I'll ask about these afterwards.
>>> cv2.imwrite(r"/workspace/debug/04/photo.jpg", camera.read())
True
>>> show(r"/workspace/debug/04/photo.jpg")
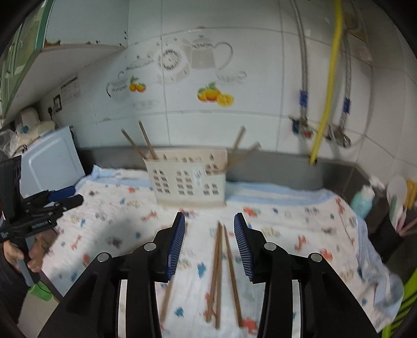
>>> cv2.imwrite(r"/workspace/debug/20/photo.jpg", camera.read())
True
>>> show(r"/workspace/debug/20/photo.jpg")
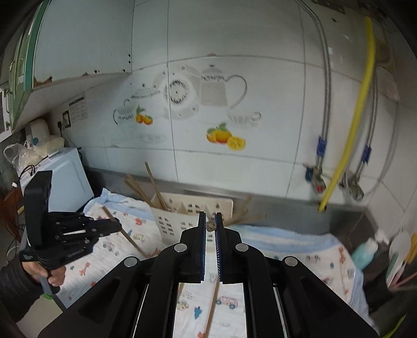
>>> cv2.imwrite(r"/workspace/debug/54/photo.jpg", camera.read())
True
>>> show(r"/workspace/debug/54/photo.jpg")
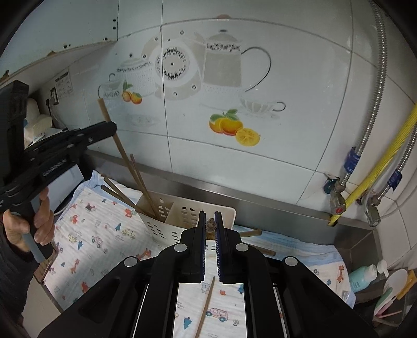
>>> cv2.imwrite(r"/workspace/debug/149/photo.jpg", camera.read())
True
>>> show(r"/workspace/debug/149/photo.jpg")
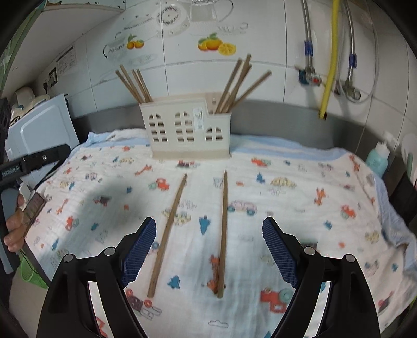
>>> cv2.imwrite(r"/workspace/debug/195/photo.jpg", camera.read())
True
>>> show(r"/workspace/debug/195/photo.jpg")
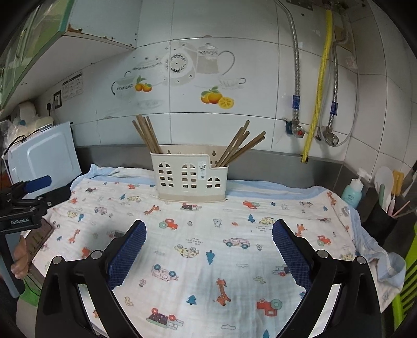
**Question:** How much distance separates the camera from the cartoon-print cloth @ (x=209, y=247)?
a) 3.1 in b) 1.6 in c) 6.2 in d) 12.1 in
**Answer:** d)

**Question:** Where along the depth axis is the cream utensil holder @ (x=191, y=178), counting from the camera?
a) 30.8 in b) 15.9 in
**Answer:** b)

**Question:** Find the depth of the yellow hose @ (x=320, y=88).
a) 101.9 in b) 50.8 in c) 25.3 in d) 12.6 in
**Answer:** d)

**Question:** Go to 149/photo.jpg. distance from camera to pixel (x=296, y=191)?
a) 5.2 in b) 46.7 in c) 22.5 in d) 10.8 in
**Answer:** d)

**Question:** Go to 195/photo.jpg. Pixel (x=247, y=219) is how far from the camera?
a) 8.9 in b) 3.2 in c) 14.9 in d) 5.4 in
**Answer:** c)

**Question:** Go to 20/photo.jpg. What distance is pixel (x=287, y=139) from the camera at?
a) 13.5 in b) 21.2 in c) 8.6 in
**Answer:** a)

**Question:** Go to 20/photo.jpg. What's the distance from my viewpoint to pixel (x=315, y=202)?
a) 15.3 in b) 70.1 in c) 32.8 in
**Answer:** a)

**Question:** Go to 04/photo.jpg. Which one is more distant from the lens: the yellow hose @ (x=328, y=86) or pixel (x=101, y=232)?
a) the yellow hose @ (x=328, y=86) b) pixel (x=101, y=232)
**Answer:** b)

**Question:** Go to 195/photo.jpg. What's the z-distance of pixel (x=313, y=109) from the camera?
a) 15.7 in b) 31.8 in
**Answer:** a)

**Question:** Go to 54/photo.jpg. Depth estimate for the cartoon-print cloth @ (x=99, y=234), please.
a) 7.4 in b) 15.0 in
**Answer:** b)

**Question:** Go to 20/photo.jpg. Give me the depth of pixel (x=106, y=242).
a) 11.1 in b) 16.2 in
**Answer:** b)

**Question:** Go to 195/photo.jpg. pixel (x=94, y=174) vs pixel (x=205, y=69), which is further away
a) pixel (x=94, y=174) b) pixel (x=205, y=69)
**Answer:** a)

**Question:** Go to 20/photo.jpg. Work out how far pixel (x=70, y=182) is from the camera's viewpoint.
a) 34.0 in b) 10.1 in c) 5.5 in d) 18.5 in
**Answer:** d)

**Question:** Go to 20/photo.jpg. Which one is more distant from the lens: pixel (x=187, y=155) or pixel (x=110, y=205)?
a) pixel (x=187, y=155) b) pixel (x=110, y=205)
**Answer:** b)

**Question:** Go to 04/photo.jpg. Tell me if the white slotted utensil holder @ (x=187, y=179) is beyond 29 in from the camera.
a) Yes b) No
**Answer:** b)

